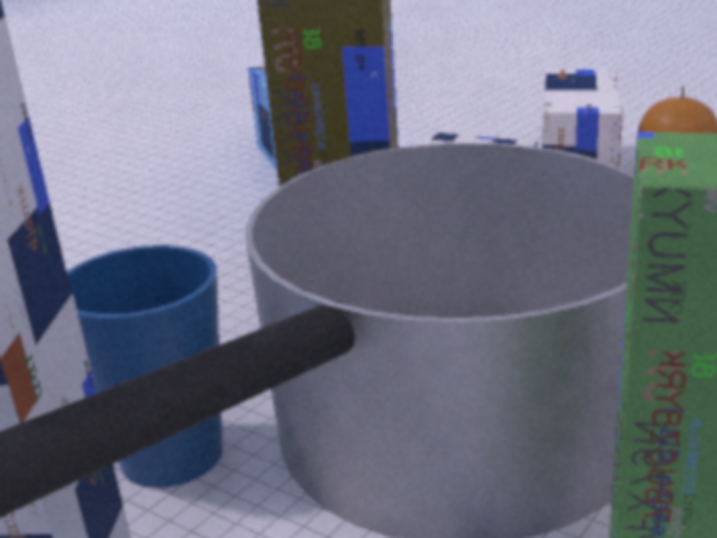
point <601, 426> camera distance: 40.7cm
estimated depth of the box at <685, 386>: 29.6cm
point <477, 345> camera range: 37.0cm
point <241, 408> depth estimate: 52.9cm
deeper of point <269, 431> and point <174, 308>: Point <269, 431>
real distance point <388, 221> to the box at <685, 386>: 27.8cm
point <257, 296> z-depth: 43.9cm
